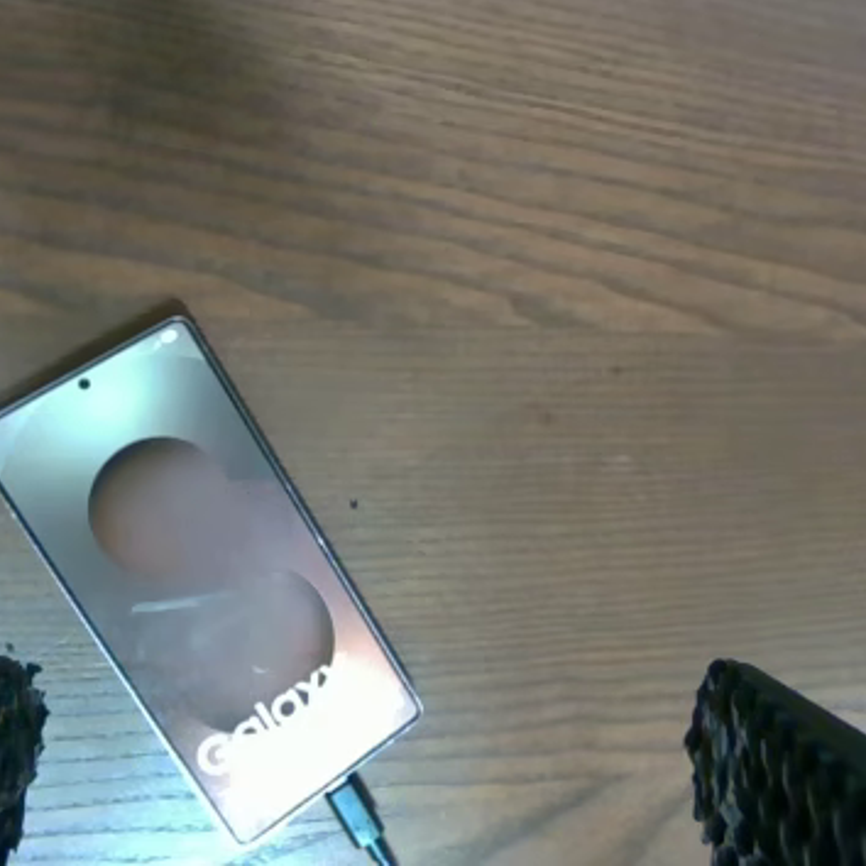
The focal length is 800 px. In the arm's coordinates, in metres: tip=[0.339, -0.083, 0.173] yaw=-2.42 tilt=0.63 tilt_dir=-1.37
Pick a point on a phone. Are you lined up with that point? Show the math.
Phone: pixel (130, 463)
Going straight down, the gripper lands at: (184, 570)
Error right in the image ≈ -0.019 m
Error up in the image ≈ 0.035 m
Image right, in the arm's axes = (cos(yaw), sin(yaw)) = (cos(-2.42), sin(-2.42)) = (-0.751, -0.661)
Image up, in the arm's axes = (-sin(yaw), cos(yaw)) = (0.661, -0.751)
Move = error right × image right + error up × image up = -0.019 × (-0.751, -0.661) + 0.035 × (0.661, -0.751) = (0.037, -0.014) m
New position = tip + move = (0.339, -0.083) + (0.037, -0.014) = (0.376, -0.097) m
Distance to move = √(0.037² + (-0.014)²) = 0.040 m
Lined up (within 0.02 m)? 0.040 ≥ 0.02, so no
